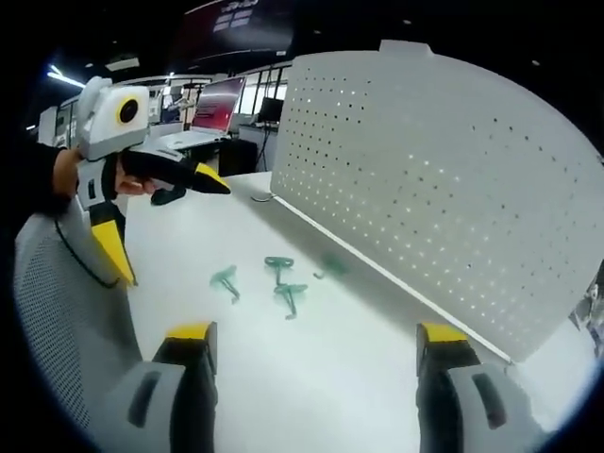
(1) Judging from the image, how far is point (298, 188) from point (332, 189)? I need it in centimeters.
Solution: Measured point to point, point (298, 188) and point (332, 189) are 9.6 cm apart.
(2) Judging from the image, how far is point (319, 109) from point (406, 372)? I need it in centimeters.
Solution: Measured point to point, point (319, 109) and point (406, 372) are 45.2 cm apart.
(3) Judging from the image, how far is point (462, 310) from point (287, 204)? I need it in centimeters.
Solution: Measured point to point, point (462, 310) and point (287, 204) are 44.3 cm apart.
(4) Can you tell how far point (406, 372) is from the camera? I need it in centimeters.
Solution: Looking through the camera, point (406, 372) is about 18.0 cm away.
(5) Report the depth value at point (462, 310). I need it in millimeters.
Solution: Along the camera's viewing axis, point (462, 310) is 240 mm out.
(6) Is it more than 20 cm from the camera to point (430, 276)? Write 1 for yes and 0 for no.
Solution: 1
